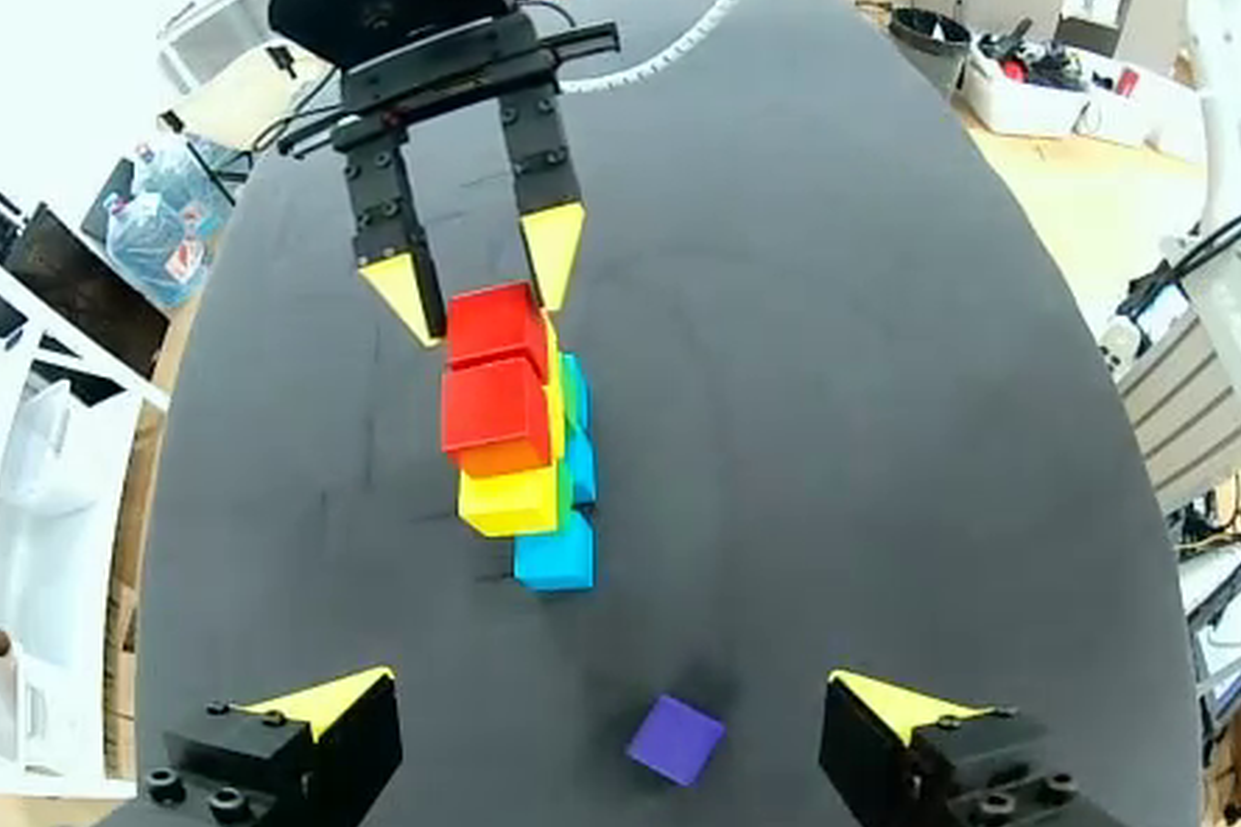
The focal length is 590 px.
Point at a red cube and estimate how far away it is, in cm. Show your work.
Pixel: (490, 403)
Endpoints: (483, 365), (503, 472)
Size in pixels = sqrt((503 - 483)**2 + (472 - 365)**2) = 109 px
True size ~ 3.7 cm
Distance = focal length * true size / size in pixels = 590 * 3.7 / 109 = 20.0 cm
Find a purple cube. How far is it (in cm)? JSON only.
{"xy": [677, 738], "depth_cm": 21.9}
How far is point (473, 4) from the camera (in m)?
0.15
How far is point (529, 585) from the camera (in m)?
0.27
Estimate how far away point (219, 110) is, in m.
1.11
